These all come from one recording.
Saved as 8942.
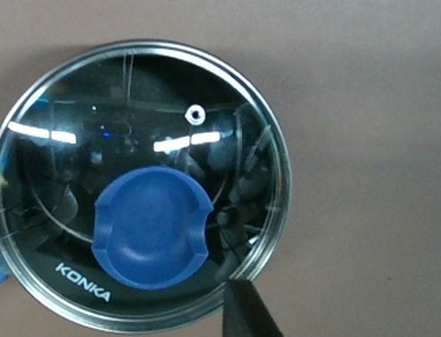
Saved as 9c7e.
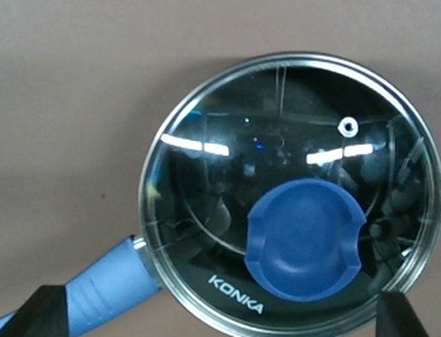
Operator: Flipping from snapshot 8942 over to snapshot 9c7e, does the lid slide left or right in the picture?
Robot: right
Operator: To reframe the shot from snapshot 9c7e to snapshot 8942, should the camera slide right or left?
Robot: right
